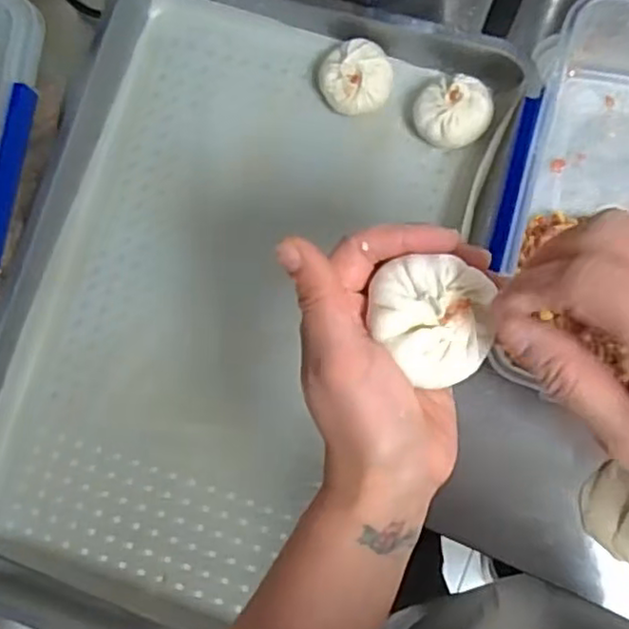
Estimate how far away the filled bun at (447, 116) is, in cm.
58.0
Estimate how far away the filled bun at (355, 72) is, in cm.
59.1
